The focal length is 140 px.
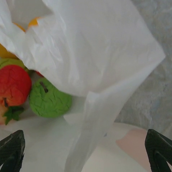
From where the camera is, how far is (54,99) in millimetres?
210

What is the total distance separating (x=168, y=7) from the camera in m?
0.314

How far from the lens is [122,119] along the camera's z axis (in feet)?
0.778

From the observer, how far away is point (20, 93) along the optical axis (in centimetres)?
20.3

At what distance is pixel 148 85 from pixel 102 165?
156 mm

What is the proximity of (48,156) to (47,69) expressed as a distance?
6.92 inches

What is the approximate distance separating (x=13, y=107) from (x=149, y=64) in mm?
222

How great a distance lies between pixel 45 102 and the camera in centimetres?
20.9

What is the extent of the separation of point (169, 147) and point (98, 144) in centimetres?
16.8

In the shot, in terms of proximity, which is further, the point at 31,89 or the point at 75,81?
the point at 31,89

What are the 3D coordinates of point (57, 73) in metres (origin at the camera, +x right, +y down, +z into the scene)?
(-0.023, -0.011, 0.116)

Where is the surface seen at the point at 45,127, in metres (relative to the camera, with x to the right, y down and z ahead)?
(-0.074, 0.075, 0.253)

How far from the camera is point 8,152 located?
2.94 inches

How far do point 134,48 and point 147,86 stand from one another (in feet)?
0.480

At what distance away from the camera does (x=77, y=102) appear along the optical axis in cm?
25.0

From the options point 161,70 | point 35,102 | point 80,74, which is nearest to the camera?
point 80,74

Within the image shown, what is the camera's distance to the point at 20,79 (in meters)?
0.206

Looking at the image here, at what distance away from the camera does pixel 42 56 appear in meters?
0.117

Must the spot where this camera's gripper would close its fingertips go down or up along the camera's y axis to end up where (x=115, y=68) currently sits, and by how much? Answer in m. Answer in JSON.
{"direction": "up", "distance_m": 0.050}

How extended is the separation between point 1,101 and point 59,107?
0.090m

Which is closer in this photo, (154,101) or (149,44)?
(149,44)

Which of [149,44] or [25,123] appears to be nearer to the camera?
[149,44]

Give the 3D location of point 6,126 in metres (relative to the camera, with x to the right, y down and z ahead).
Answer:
(-0.154, 0.078, 0.265)

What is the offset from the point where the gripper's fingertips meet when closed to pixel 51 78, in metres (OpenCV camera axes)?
(-0.029, -0.041, 0.024)

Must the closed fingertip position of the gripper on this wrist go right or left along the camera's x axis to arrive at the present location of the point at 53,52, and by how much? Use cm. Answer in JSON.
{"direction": "left", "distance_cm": 2.5}

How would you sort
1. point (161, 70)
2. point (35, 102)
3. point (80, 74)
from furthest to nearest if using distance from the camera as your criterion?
point (161, 70), point (35, 102), point (80, 74)

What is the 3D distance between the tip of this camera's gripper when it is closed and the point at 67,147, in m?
0.155
